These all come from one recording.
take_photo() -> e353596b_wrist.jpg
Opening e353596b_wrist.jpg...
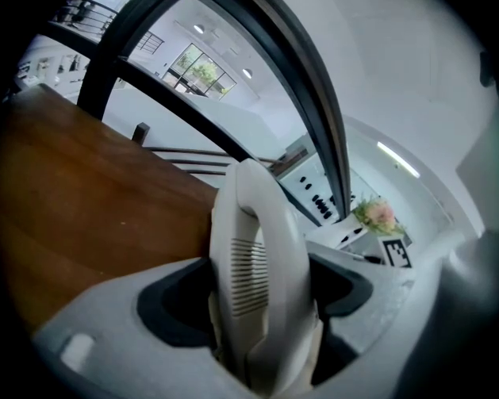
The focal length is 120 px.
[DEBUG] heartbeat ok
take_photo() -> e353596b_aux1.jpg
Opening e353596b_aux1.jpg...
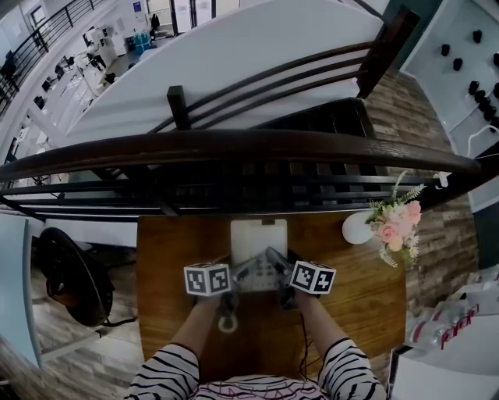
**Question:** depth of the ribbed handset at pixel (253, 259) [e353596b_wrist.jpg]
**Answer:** 0.075 m.

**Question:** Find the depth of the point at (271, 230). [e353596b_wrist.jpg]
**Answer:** 0.064 m.

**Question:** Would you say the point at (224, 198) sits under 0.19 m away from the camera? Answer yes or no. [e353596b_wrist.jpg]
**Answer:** Yes.

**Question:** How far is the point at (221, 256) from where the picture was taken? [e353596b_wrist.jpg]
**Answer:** 0.070 m.

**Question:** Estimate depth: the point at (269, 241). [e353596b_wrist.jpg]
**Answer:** 0.064 m.

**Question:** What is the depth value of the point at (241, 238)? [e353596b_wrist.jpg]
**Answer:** 0.075 m.

